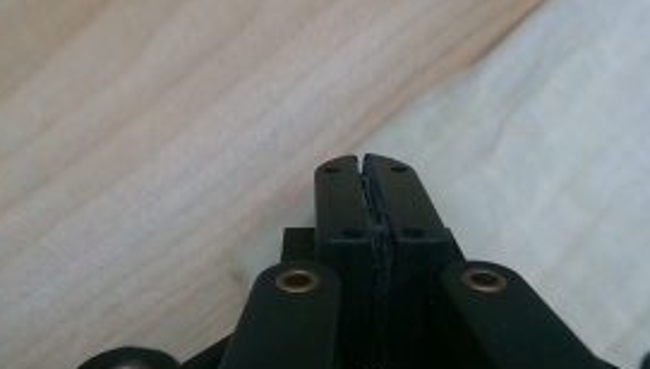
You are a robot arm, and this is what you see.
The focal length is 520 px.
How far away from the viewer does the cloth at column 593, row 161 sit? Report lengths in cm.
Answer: 12.2
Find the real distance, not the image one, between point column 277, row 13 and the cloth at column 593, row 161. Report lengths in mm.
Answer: 85
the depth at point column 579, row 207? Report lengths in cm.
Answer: 11.8
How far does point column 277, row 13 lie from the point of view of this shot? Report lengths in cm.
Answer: 13.5
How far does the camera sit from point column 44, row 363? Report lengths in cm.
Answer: 10.1
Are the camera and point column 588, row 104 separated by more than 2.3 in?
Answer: Yes.
